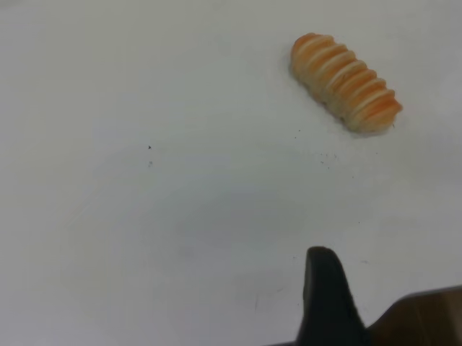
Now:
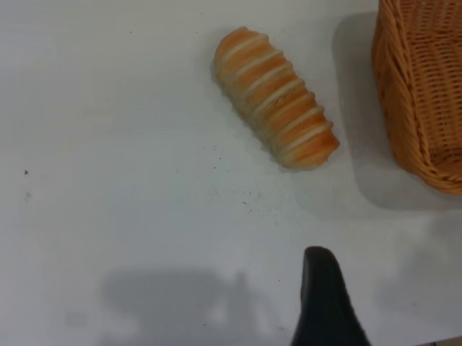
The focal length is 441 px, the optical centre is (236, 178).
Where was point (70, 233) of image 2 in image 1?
[182, 188]
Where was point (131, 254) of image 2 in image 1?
[229, 203]
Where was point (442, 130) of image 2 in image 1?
out of view
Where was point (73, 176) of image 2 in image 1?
[183, 148]
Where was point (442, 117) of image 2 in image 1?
out of view
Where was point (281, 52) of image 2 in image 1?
[344, 45]
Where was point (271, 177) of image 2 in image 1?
[344, 142]
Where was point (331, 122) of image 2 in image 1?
[392, 90]
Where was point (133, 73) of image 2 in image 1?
[227, 76]
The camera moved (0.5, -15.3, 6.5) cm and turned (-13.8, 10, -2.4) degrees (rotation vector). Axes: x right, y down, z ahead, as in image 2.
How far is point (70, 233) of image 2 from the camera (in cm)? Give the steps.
In image 1: (182, 188)
Lens distortion: small
Corrected for the turn = (182, 188) rotated by (13.8, -10, 2.4) degrees = (100, 74)
Disparity in y = 74 - 233 = -159 px
Pixels from centre = 74 - 178 = -104 px
Depth = (focal length * move down - pixels from centre * move ahead) / disparity = (441 * (-15.3) - (-104) * 6.5) / (-159) = (-6747.3 - (-676)) / (-159) = -6071.3 / (-159) = 38.2 cm
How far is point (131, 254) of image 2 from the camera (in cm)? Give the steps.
In image 1: (229, 203)
Lens distortion: small
Corrected for the turn = (229, 203) rotated by (13.8, -10, 2.4) degrees = (151, 93)
Disparity in y = 93 - 254 = -161 px
Pixels from centre = 93 - 178 = -85 px
Depth = (focal length * move down - pixels from centre * move ahead) / disparity = (441 * (-15.3) - (-85) * 6.5) / (-161) = (-6747.3 - (-552.5)) / (-161) = -6194.8 / (-161) = 38.5 cm
